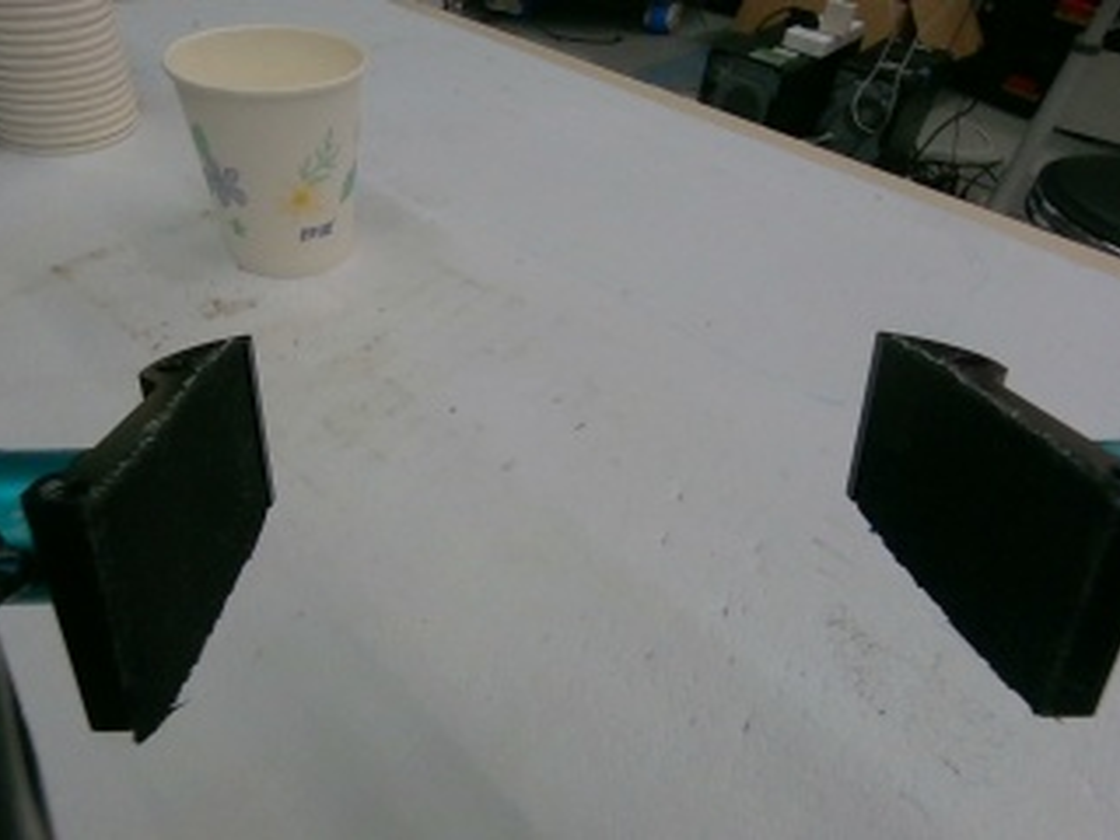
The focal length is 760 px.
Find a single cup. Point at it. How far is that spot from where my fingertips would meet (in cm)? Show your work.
Where the fingertips would meet: at (559, 463), depth ≈ 11.2 cm
Single cup: at (271, 148), depth ≈ 27.4 cm
Forward = object depth - fingertip depth = 27.4 - 11.2 = 16.2 cm
Right of the fingertips ≈ -9.1 cm
Down from the fingertips ≈ -10.4 cm
Total distance = √(forward² + right² + down²) = √(16.2² + (-9.1)² + (-10.4)²) = 21.3 cm
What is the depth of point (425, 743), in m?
0.18
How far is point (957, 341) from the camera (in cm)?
32.1
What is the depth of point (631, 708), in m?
0.19
